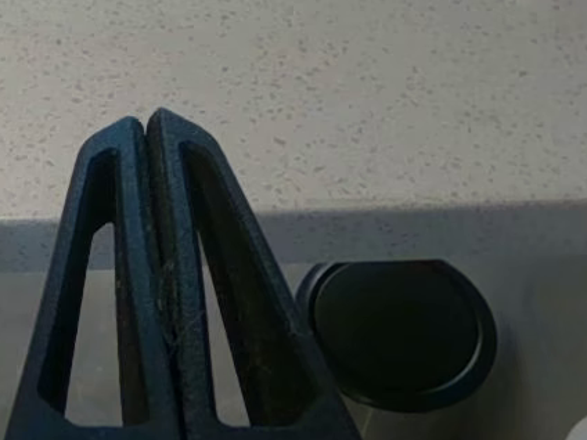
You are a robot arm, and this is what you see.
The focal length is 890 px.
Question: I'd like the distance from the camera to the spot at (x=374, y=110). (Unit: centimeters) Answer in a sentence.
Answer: The depth of the spot at (x=374, y=110) is 40.8 cm.

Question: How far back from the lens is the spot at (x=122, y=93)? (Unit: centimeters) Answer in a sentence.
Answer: The spot at (x=122, y=93) is at a depth of 40.2 cm.

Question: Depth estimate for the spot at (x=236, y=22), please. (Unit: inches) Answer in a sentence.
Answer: From where the picture was taken, the spot at (x=236, y=22) is about 17.3 in away.

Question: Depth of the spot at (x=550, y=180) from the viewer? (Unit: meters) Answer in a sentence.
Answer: The spot at (x=550, y=180) lies at roughly 0.391 m from the camera.

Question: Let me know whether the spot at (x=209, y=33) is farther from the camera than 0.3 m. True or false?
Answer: true

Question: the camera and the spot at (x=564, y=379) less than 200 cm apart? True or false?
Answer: true

